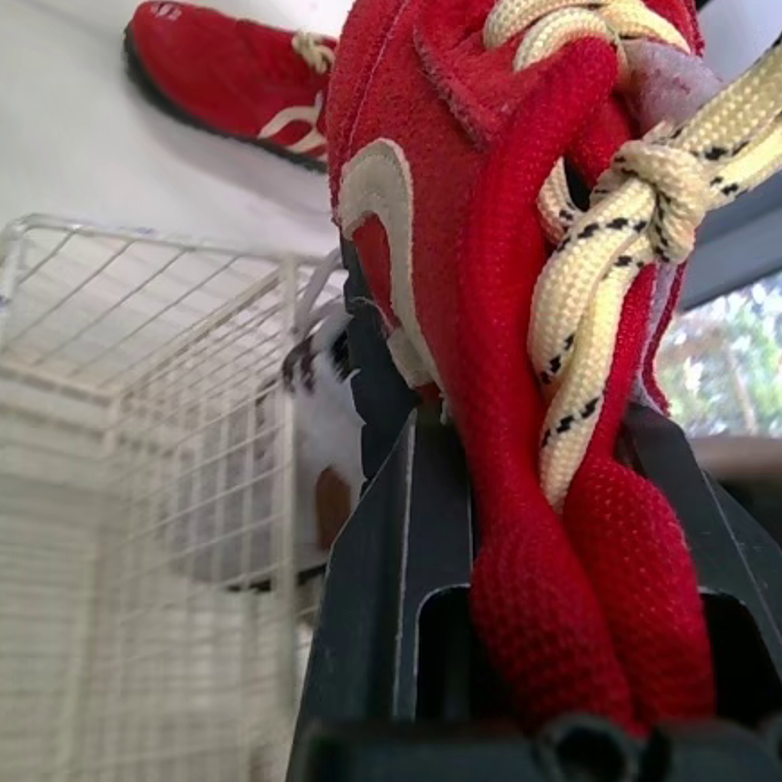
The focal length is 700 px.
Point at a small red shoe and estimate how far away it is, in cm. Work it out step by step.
Position in the image: (239, 79)
Opposite edges: (216, 133), (245, 20)
Apparent span = √((245 − 216)² + (133 − 20)²) = 117 px
Actual span ≈ 6.2 cm
Depth = focal length × actual span ÷ apparent span = 700 × 6.2 ÷ 117 = 37.1 cm
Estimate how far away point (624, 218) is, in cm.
6.2
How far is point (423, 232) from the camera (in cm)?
7.6
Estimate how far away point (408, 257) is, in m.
0.078
